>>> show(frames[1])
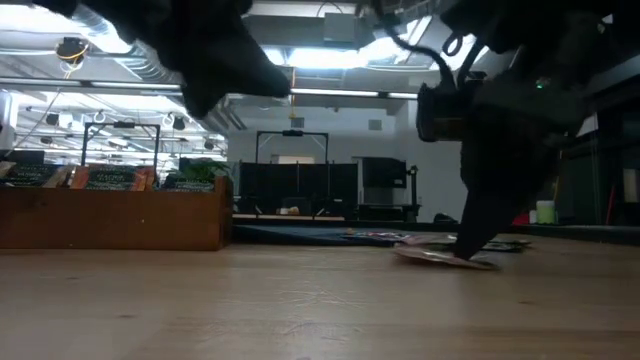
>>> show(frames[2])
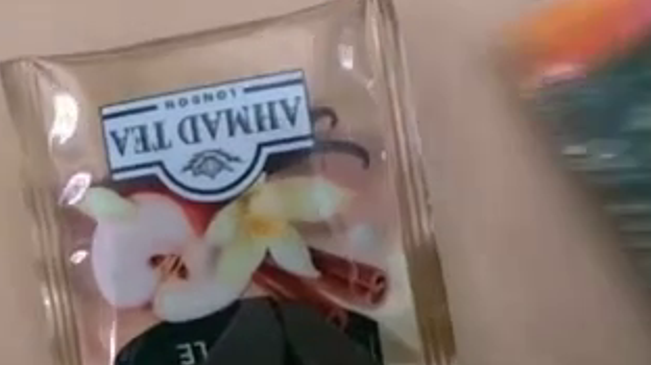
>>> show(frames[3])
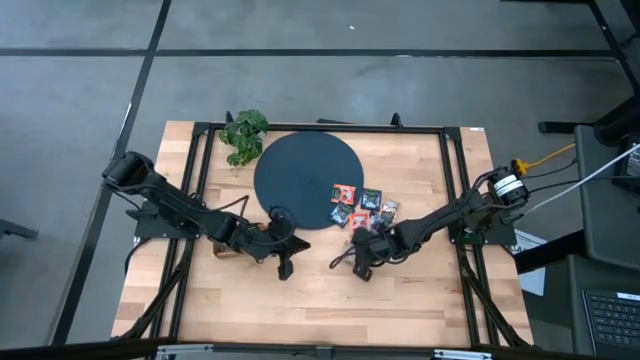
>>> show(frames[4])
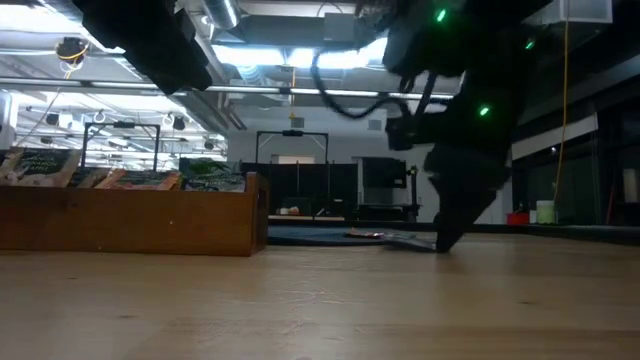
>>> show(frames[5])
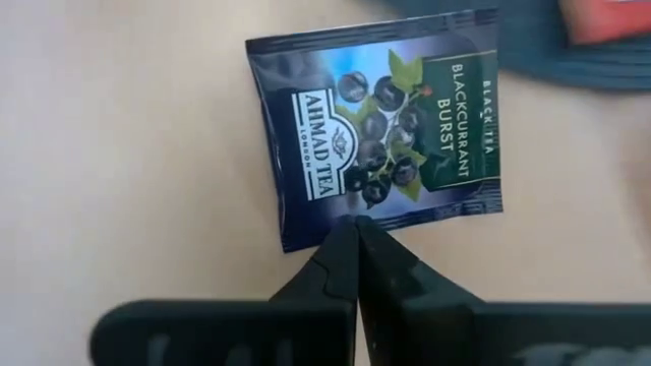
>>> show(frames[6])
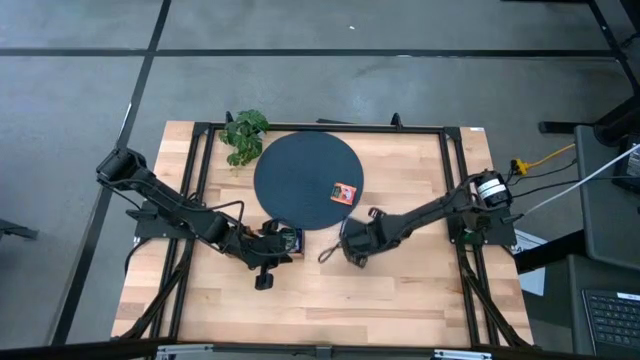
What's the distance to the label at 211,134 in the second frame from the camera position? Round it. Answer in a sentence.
Relative to the camera, the label at 211,134 in the second frame sits at a depth of 11 centimetres.
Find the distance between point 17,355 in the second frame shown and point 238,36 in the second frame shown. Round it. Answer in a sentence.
The 3D distance between point 17,355 in the second frame shown and point 238,36 in the second frame shown comes to 7 centimetres.
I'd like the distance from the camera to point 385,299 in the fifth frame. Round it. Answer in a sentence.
The depth of point 385,299 in the fifth frame is 7 centimetres.
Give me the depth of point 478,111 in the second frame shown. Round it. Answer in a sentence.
Measured from the camera, point 478,111 in the second frame shown is 11 centimetres away.
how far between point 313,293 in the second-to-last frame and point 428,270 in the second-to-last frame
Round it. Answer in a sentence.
distance from point 313,293 in the second-to-last frame to point 428,270 in the second-to-last frame is roughly 3 centimetres
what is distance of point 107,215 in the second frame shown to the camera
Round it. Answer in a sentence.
The distance from the camera to point 107,215 in the second frame shown is 10 centimetres.
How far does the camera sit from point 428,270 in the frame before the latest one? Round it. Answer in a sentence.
The camera's distance to point 428,270 in the frame before the latest one comes out to 7 centimetres.
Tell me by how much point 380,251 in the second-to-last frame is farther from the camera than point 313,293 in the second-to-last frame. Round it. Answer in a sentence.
The camera's distance to point 380,251 in the second-to-last frame is greater than its distance to point 313,293 in the second-to-last frame by 2 centimetres.
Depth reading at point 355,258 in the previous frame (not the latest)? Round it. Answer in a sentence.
The scene depth at point 355,258 in the previous frame (not the latest) is 8 centimetres.
